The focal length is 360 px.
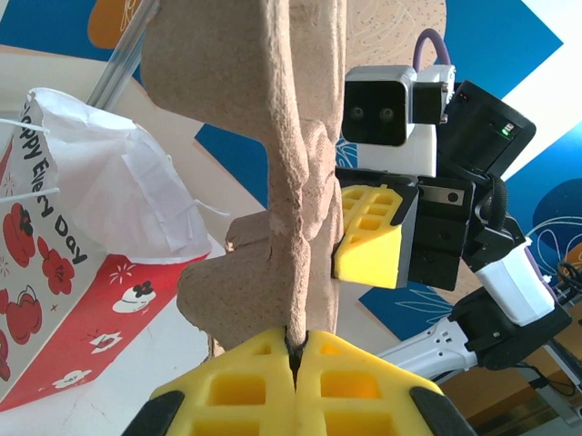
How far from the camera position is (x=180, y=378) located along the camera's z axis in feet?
0.221

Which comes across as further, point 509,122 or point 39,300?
point 39,300

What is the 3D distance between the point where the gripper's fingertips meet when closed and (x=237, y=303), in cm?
2.7

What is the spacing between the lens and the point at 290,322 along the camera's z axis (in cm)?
8.5

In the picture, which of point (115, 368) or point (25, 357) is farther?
point (115, 368)

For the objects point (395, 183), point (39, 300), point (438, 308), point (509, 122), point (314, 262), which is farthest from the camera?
point (438, 308)

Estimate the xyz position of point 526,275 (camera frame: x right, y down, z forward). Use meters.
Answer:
(0.259, 0.064, 0.390)

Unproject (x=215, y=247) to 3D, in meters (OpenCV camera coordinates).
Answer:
(-0.175, 0.069, 0.822)

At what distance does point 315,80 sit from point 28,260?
0.320m

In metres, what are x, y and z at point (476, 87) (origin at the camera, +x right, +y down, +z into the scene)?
(0.134, -0.095, 0.258)

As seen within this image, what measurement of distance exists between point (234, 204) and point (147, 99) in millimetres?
322

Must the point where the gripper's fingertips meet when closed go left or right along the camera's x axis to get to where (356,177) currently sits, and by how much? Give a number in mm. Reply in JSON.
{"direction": "right", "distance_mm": 40}

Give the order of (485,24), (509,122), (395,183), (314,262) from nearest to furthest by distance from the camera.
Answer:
(314,262), (395,183), (509,122), (485,24)

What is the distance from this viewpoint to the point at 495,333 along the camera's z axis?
0.459 meters

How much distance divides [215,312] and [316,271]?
6.0 centimetres

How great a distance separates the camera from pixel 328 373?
7.0 cm

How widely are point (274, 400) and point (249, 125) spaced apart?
6.0 cm

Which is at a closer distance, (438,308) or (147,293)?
(147,293)

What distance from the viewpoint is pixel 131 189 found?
417 millimetres

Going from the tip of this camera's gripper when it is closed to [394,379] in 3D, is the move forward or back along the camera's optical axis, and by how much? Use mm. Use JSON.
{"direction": "back", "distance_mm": 28}

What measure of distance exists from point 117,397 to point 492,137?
0.508 meters

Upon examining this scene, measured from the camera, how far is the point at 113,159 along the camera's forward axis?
442 millimetres

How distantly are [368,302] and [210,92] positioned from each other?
32.01 inches

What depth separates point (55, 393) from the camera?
412mm

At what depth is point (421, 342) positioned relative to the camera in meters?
0.508

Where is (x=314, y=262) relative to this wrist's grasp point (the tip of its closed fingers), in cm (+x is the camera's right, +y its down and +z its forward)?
(0.9, -1.4, 7.3)

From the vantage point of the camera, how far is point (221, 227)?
2.892ft
